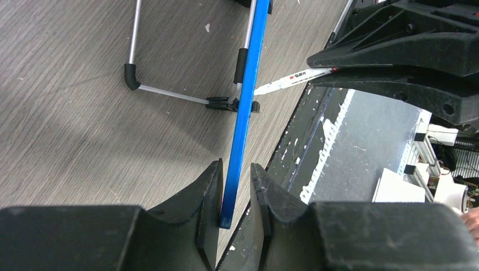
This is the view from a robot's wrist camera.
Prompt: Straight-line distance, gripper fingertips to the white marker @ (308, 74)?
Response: 5 in

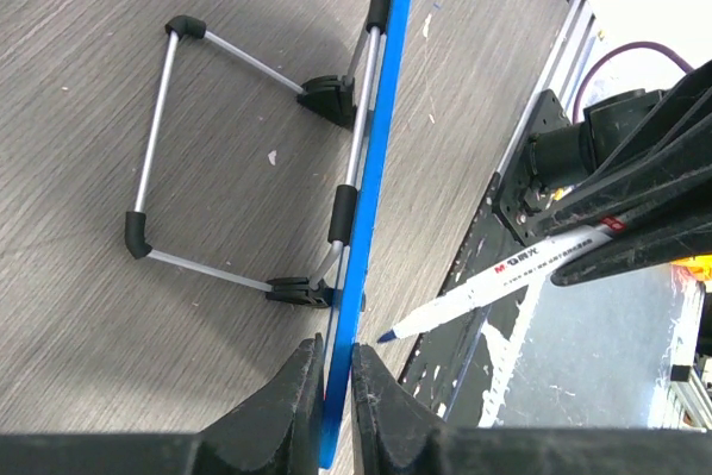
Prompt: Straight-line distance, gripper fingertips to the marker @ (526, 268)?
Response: 3 in

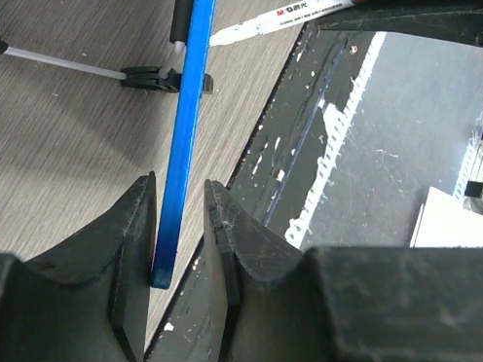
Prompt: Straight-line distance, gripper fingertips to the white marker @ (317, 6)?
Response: 5 in

